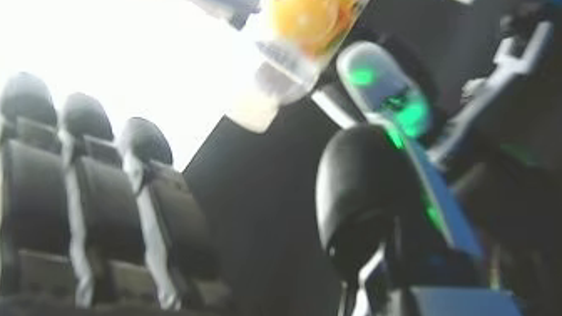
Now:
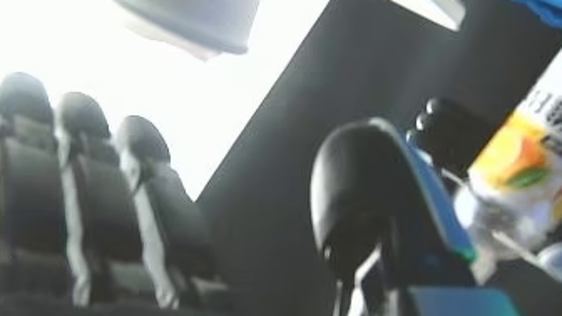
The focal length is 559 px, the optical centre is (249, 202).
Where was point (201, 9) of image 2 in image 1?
out of view
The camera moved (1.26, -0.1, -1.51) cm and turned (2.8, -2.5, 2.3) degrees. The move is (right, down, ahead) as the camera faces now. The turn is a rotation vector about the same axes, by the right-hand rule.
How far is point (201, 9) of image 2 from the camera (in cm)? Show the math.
In image 1: out of view, so can't triangulate
Depth by eye: about 22.1 cm
